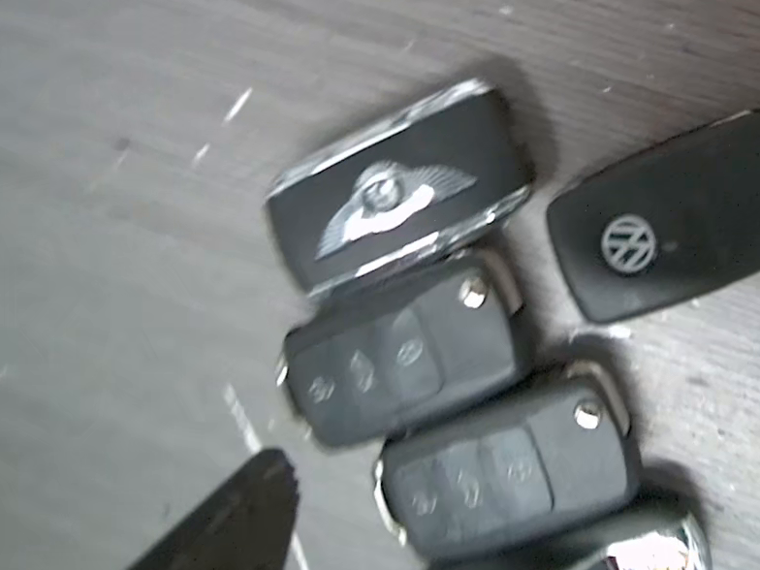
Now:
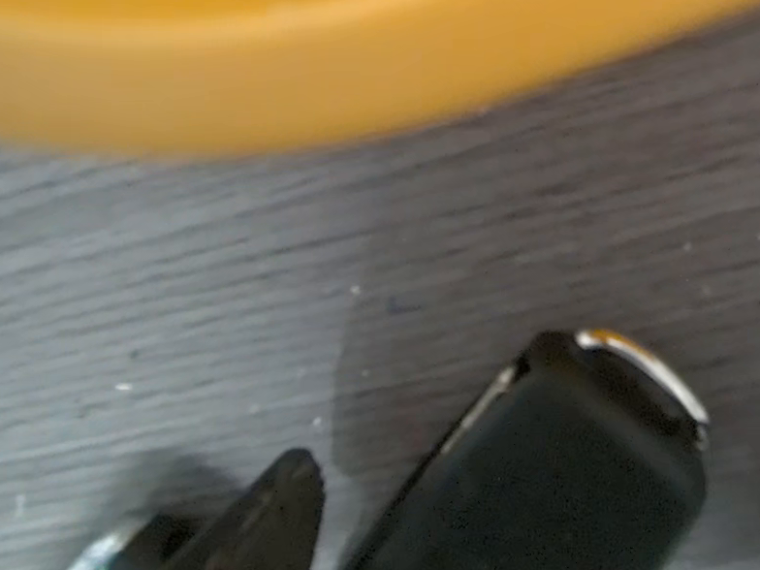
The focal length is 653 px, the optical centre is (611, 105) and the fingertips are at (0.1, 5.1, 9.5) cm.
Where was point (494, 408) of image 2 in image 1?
[740, 121]
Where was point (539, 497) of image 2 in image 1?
[749, 177]
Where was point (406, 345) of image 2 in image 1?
[682, 73]
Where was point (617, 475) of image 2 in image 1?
out of view
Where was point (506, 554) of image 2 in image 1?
[718, 196]
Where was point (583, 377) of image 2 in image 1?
out of view
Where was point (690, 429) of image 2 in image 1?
out of view
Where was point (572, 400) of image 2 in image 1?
out of view
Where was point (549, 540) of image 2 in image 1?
[742, 202]
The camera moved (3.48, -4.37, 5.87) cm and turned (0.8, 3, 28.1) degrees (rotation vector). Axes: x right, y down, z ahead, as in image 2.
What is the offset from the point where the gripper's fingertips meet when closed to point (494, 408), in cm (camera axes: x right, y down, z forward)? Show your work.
In image 1: (740, 121)
Lens distortion: small
Without the rotation = (740, 121) rotated by (-0.8, -3, -28.1) degrees = (701, 76)
Disparity in y = 76 - 408 = -332 px
Pixels from centre = 76 - 105 = -29 px
Depth = (focal length · move down - pixels from centre · move ahead) / disparity = (653 · (-4.37) - (-29) · 5.87) / (-332) = (-2853.61 - (-170.23)) / (-332) = -2683.38 / (-332) = 8.1 cm
Right of the camera ≈ -1.4 cm
Down from the camera ≈ 3.5 cm
From the fingertips = (right, down, depth) - fingertips = (-1.4, 3.5, 8.1) - (0.1, 5.1, 9.5) = (-1.5, -1.6, -1.4) cm
Between the fingers? no
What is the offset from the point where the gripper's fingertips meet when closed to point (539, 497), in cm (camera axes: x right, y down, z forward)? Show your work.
In image 1: (749, 177)
Lens distortion: small
Without the rotation = (749, 177) rotated by (-0.8, -3, -28.1) degrees = (735, 120)
Disparity in y = 120 - 497 = -377 px
Pixels from centre = 120 - 105 = 15 px
Depth = (focal length · move down - pixels from centre · move ahead) / disparity = (653 · (-4.37) - 15 · 5.87) / (-377) = (-2853.61 - 88.05) / (-377) = -2941.66 / (-377) = 7.8 cm
Right of the camera ≈ -0.9 cm
Down from the camera ≈ 4.4 cm
From the fingertips = (right, down, depth) - fingertips = (-0.9, 4.4, 7.8) - (0.1, 5.1, 9.5) = (-1.0, -0.7, -1.7) cm
Between the fingers? maybe
